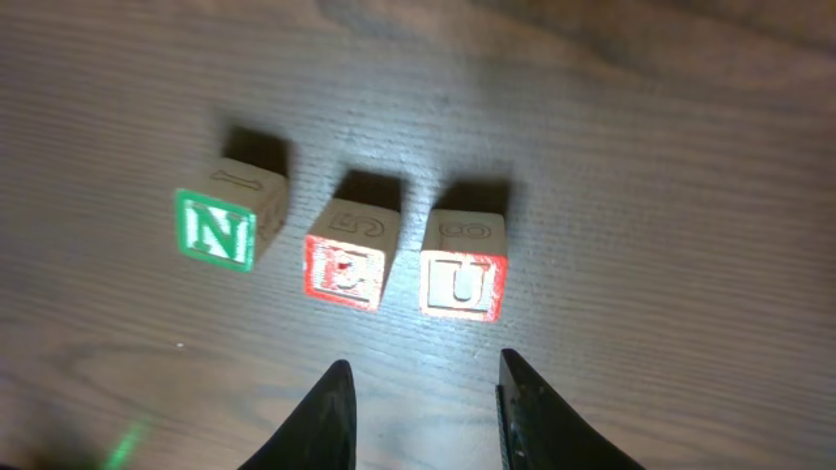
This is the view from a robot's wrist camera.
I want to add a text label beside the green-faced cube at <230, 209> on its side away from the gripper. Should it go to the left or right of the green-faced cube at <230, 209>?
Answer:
Left
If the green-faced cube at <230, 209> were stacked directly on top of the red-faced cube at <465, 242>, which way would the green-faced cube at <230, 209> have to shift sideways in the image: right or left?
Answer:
Right
